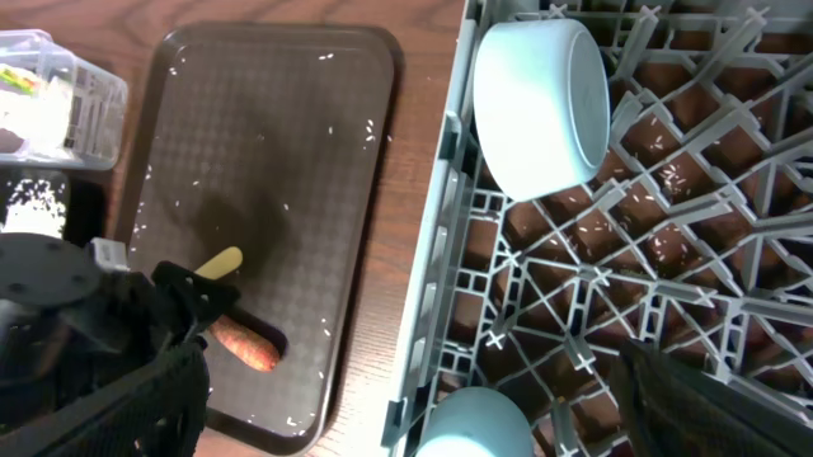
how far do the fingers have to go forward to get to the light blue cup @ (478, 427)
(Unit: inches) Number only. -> 3.7
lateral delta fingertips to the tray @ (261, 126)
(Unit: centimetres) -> left by 14.9
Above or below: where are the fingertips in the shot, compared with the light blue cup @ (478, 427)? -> above
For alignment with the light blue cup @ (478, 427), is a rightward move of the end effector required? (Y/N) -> Y
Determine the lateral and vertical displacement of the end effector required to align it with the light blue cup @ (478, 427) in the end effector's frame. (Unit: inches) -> right by 1.7, down by 5.1
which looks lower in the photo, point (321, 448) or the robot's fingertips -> point (321, 448)
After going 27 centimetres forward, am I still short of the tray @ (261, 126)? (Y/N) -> Y
